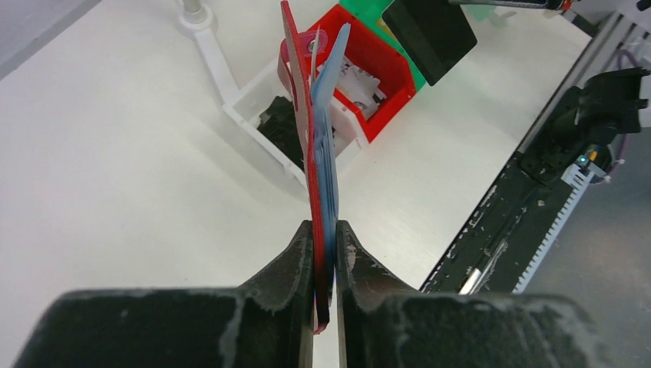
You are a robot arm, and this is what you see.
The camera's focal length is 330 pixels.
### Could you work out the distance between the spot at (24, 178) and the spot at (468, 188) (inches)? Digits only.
26.6

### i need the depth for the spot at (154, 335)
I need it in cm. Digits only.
3.2

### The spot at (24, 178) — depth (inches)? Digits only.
18.9

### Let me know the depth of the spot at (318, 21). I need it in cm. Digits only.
49.1

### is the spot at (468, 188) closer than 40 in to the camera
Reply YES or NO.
YES

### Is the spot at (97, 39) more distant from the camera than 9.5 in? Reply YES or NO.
YES

